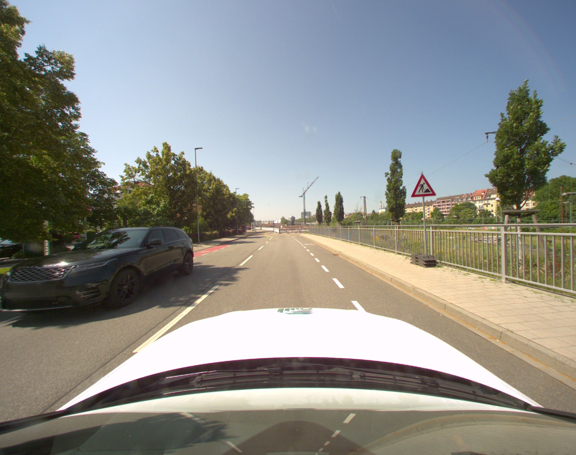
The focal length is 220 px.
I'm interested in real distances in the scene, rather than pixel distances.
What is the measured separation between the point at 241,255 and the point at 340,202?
60.2 ft

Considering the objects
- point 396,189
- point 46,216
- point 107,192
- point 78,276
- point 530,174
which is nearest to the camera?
point 78,276

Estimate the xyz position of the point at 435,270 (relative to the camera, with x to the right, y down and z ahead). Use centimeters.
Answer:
(415, 127, 621)

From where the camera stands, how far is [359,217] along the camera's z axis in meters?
20.5

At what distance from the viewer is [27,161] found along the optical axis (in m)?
7.67

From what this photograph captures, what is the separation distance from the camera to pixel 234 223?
147ft

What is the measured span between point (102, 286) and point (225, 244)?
17560 millimetres

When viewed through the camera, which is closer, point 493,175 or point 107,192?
point 493,175

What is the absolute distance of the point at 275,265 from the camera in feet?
28.3

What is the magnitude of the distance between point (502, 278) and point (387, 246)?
5.33 metres

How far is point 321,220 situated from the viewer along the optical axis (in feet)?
135

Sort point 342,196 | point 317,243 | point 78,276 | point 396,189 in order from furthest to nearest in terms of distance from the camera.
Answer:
point 342,196 > point 317,243 > point 396,189 > point 78,276

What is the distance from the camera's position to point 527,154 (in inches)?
227

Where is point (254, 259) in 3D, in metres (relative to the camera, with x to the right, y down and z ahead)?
(-1.81, 1.57, 10.34)

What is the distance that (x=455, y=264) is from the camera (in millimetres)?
6367

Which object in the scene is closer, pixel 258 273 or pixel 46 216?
pixel 258 273

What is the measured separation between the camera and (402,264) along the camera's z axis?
740 centimetres

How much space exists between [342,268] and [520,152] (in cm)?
626

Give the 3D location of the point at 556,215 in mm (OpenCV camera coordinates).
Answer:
(87224, -3462, 71115)

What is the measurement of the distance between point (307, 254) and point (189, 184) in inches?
653

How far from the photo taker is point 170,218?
895 inches

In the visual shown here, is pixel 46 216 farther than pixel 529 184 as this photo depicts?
Yes

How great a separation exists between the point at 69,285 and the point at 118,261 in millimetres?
822
